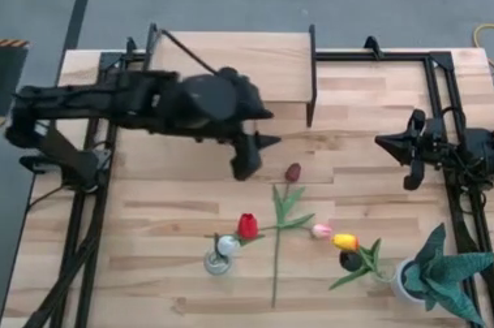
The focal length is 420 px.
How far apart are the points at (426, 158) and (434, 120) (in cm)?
8.3
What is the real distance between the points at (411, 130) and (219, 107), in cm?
51.5
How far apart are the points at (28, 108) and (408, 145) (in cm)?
69.6
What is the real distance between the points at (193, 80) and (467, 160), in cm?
58.9
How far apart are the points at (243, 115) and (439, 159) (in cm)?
48.1
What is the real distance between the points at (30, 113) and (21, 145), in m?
0.103
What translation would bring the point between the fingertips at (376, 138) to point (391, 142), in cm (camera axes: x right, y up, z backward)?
2.9, -0.7, 1.8
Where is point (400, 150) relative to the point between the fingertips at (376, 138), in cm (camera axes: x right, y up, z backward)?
4.9, -2.4, 1.6
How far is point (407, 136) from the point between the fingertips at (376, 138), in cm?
6.5
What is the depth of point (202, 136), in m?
0.612
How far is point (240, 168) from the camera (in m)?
0.601
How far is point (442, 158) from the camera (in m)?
0.857
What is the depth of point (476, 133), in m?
0.794
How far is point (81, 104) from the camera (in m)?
0.568
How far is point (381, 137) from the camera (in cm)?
89.7
